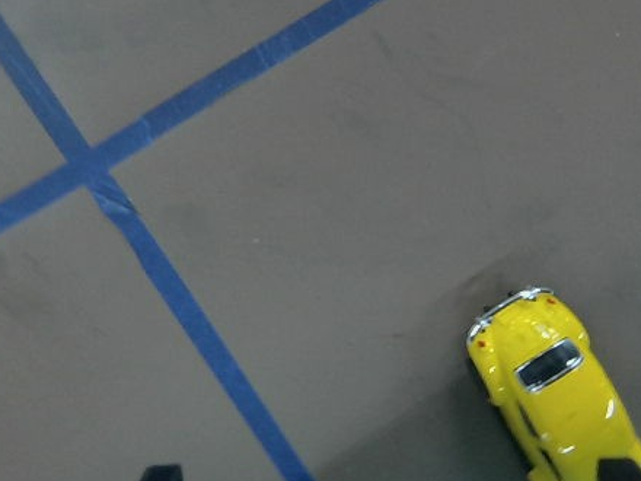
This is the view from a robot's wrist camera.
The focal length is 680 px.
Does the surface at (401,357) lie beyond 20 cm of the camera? Yes.
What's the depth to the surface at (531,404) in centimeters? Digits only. 25.7
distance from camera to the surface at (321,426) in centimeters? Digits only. 28.6
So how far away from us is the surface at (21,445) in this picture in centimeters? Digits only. 27.0
